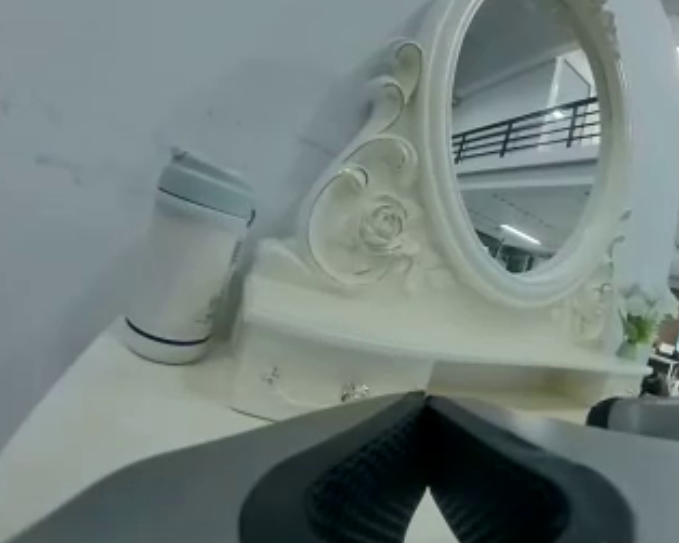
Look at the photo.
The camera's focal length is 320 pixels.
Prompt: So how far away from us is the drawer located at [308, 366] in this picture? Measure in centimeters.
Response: 25.7

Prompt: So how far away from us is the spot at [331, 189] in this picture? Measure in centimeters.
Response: 35.3

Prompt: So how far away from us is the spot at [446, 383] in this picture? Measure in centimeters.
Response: 41.4

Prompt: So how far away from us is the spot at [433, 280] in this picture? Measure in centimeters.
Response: 42.2

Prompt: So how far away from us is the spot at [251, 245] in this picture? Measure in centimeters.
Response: 39.3

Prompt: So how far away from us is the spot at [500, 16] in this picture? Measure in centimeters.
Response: 41.3

